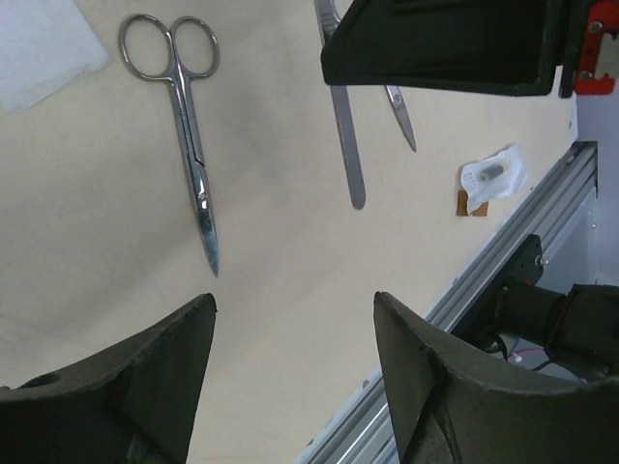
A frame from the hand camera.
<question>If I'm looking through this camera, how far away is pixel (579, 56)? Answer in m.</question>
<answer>Around 0.083 meters.</answer>
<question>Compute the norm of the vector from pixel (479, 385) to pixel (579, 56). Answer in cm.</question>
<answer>Around 7.5 centimeters.</answer>
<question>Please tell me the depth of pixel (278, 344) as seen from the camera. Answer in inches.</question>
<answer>The depth is 10.4 inches.</answer>
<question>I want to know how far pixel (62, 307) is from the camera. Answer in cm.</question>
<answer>Somewhere near 17.8 centimeters.</answer>
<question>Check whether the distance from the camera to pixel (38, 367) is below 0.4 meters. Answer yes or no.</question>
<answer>Yes</answer>
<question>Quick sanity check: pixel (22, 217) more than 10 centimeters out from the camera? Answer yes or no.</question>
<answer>Yes</answer>
